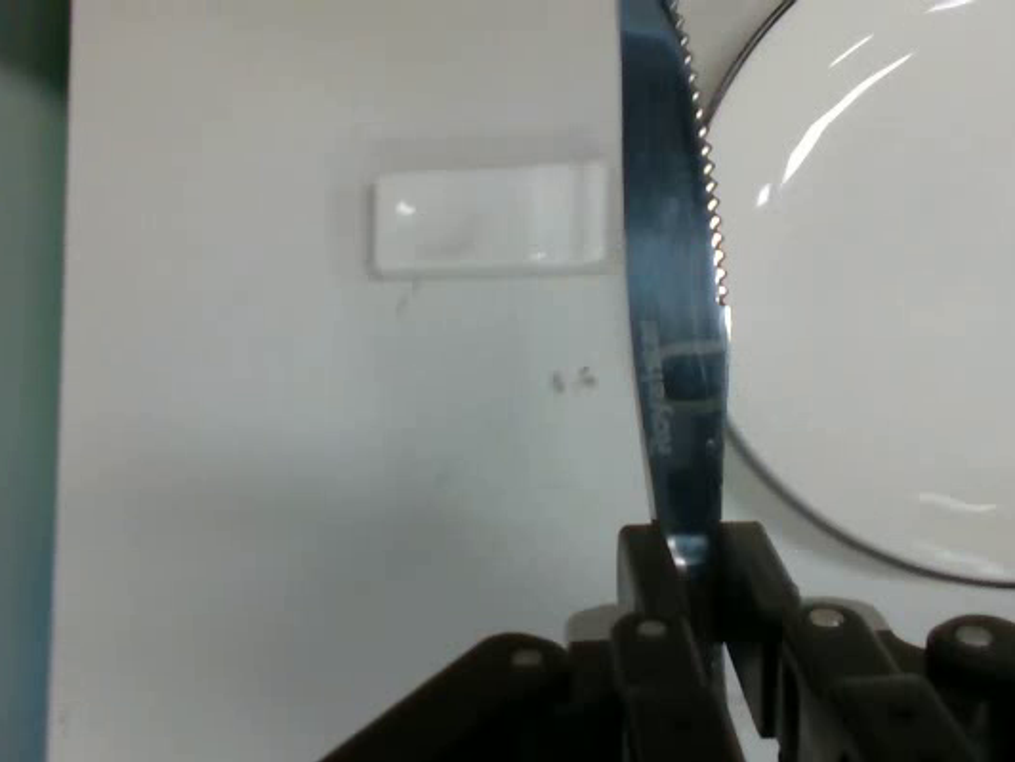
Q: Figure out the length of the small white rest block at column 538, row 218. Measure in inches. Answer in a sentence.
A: Measured end to end, the small white rest block at column 538, row 218 is approximately 2.9 in.
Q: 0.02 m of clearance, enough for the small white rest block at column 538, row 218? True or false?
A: False.
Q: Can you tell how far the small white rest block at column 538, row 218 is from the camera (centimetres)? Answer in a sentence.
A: Relative to the camera, the small white rest block at column 538, row 218 sits at a depth of 34.9 cm.
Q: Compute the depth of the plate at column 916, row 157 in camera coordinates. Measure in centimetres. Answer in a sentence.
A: The depth of the plate at column 916, row 157 is 33.7 cm.
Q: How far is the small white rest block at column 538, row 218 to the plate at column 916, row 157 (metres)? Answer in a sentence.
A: Measured in 3D, the distance from the small white rest block at column 538, row 218 to the plate at column 916, row 157 is 0.111 m.
